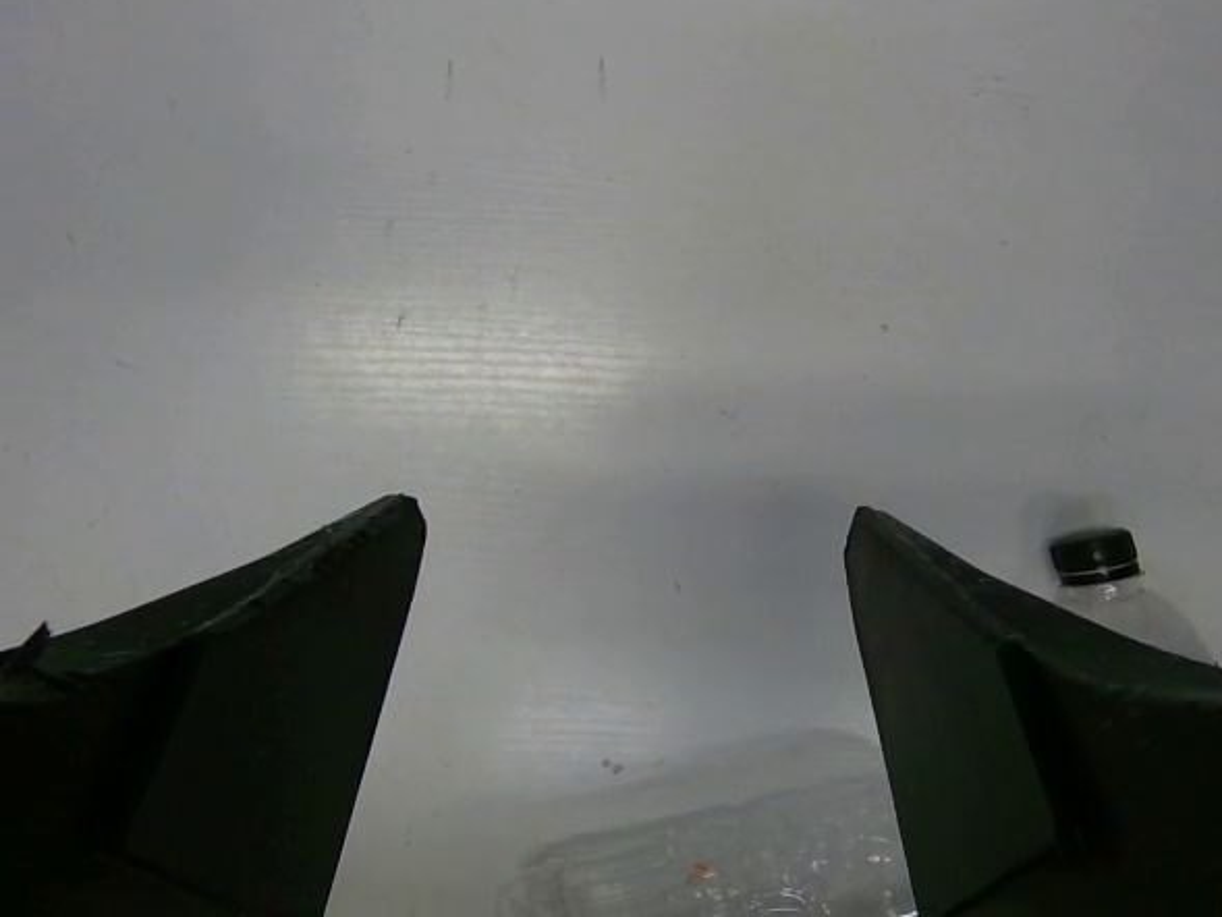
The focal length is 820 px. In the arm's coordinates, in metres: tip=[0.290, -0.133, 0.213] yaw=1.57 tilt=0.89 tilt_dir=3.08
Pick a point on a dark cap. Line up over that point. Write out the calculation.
Dark cap: at (1100, 554)
Spot straight below the gripper: (616, 470)
Error right in the image ≈ 0.195 m
Error up in the image ≈ -0.032 m
Image right, in the arm's axes = (cos(yaw), sin(yaw)) = (cos(1.57), sin(1.57)) = (0.001, 1.000)
Image up, in the arm's axes = (-sin(yaw), cos(yaw)) = (-1.000, 0.001)
Move = error right × image right + error up × image up = 0.195 × (0.001, 1.000) + (-0.032) × (-1.000, 0.001) = (0.032, 0.195) m
New position = tip + move = (0.290, -0.133) + (0.032, 0.195) = (0.322, 0.062) m
Distance to move = √(0.032² + 0.195²) = 0.198 m
Lined up before the move (within 0.02 m)? 0.198 ≥ 0.02, so no
